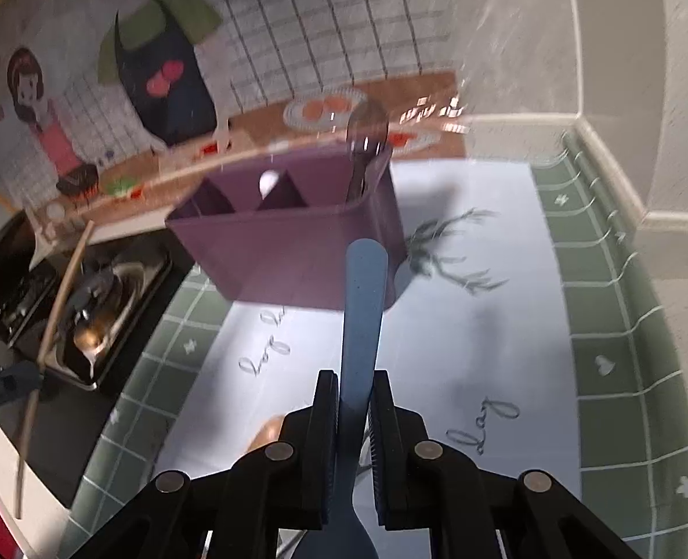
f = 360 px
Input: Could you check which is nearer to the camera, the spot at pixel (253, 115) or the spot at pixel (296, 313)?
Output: the spot at pixel (296, 313)
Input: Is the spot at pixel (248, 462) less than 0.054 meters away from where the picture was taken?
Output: no
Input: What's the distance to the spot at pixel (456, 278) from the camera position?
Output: 0.285 meters
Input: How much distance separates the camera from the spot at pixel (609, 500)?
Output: 0.130 meters
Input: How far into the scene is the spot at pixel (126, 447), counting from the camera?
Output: 0.251 meters
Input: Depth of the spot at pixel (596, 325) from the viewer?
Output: 0.211 meters
